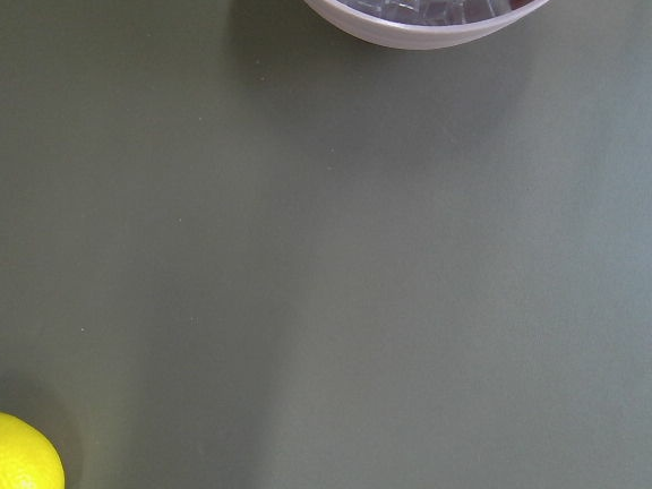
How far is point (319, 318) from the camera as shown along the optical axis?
1.123 feet

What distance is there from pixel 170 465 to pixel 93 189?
0.19 m

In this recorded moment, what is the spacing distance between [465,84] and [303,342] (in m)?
0.20

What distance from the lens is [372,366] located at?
0.34 metres

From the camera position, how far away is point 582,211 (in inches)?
13.46

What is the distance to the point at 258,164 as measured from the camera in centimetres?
34.5

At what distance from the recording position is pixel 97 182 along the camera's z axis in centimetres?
34.5

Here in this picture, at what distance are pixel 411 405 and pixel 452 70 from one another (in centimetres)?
22.2

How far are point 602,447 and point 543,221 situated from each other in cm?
15.0

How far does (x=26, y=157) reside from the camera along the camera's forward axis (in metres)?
0.35

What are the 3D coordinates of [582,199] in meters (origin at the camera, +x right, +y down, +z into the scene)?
(0.168, -0.029, 0.342)

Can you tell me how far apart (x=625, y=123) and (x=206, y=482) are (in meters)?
0.36

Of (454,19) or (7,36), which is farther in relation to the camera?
(7,36)

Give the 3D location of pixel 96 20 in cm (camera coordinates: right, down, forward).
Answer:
(-15.4, -15.0, 34.8)

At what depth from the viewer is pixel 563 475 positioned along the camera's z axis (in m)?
0.34

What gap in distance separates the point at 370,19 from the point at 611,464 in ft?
1.02

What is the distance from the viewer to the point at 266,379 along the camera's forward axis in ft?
1.12

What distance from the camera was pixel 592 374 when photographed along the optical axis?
0.34 meters

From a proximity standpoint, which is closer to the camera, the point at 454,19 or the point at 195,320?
the point at 454,19

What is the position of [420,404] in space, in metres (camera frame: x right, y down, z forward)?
(0.061, 0.103, 0.340)

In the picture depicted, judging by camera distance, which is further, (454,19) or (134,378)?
(134,378)
